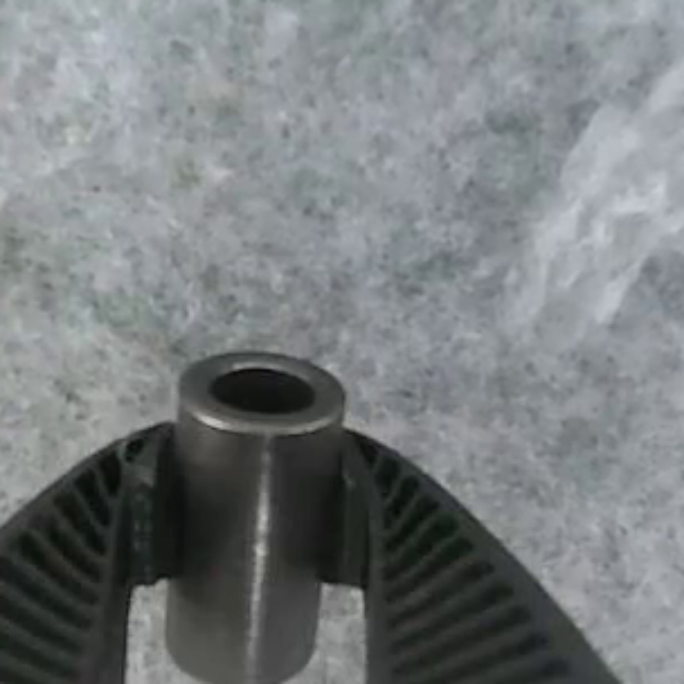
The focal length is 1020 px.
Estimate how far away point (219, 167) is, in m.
0.132
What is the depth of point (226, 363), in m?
0.121
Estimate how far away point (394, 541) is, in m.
0.109
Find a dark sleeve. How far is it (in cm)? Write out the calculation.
Pixel: (255, 543)
Opposite edges: (184, 519), (339, 525)
Span in pixels = sqrt((339 - 184)^2 + (525 - 519)^2) = 155 px
Actual span: about 1.8 cm
Depth = focal length * actual span / span in pixels = 1020 * 1.8 / 155 = 11.8 cm
